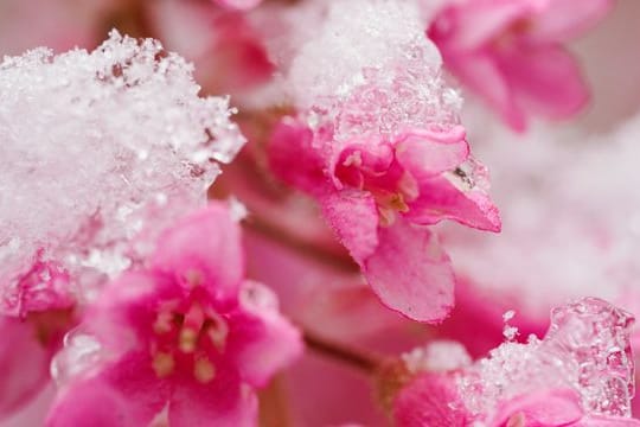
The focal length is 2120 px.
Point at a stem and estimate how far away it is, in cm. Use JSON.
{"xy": [300, 244], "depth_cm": 17.1}
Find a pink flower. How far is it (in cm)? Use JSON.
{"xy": [390, 204], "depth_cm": 13.5}
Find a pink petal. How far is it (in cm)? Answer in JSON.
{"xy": [262, 336], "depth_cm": 12.7}
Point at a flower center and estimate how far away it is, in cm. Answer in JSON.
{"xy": [187, 341], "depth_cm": 13.1}
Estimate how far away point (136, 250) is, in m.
0.128
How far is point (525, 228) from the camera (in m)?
0.177
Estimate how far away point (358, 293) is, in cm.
16.7
